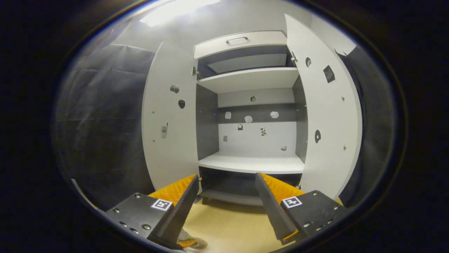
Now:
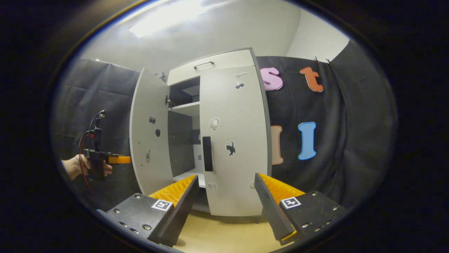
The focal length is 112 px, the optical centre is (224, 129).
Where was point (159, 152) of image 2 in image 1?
[185, 127]
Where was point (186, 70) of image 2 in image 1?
[216, 44]
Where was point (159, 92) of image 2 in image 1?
[185, 61]
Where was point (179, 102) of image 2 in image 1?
[207, 76]
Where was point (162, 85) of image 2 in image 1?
[189, 57]
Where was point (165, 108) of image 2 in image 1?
[192, 79]
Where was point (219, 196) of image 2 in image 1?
hidden
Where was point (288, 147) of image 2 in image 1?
hidden
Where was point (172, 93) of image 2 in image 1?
[200, 66]
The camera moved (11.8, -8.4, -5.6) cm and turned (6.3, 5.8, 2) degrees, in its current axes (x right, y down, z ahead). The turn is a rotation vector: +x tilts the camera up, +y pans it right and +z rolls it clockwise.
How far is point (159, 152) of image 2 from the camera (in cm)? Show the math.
Same point in image 1: (185, 127)
Lens distortion: too large to triangulate
Estimated depth ≈ 48.8 cm
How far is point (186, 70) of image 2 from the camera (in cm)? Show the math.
Same point in image 1: (216, 44)
Lens distortion: too large to triangulate
Estimated depth ≈ 56.5 cm
